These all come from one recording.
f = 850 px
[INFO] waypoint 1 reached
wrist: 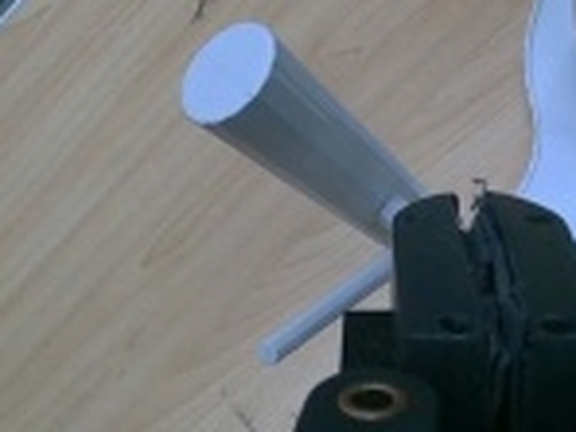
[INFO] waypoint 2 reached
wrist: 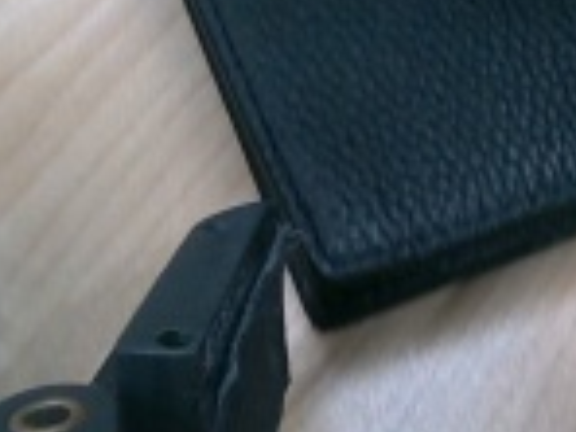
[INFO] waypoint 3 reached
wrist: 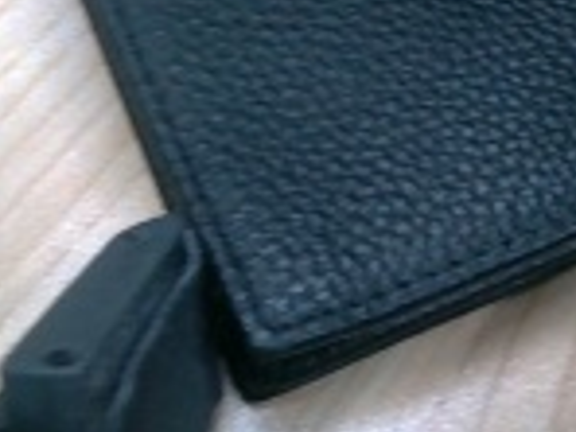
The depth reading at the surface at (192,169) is 123 millimetres.
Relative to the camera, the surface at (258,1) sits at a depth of 140 millimetres.
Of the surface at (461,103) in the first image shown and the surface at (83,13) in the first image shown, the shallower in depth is the surface at (461,103) in the first image shown.
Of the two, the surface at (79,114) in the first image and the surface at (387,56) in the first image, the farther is the surface at (79,114) in the first image.
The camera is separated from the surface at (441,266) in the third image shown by 115 millimetres.
